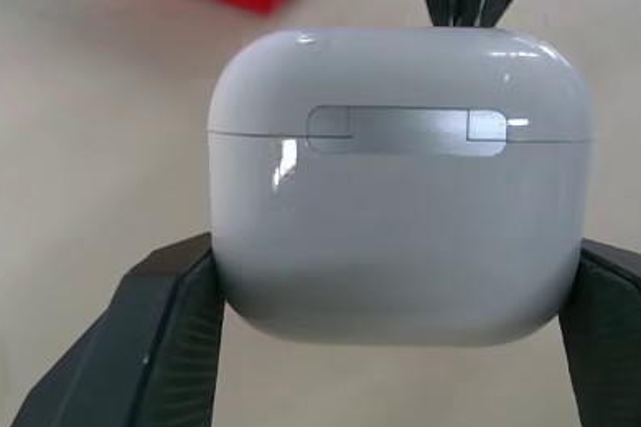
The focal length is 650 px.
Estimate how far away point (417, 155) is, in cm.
8.2
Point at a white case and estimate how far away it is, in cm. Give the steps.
Location: (397, 170)
Edge pixels: (211, 187), (585, 187)
Size in the image = 585 - 211 = 374 px
Actual size ~ 5.0 cm
Distance from the camera = focal length * actual size / size in the image = 650 * 5.0 / 374 = 8.7 cm
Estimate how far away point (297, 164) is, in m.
0.083
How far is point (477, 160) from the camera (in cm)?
8.2
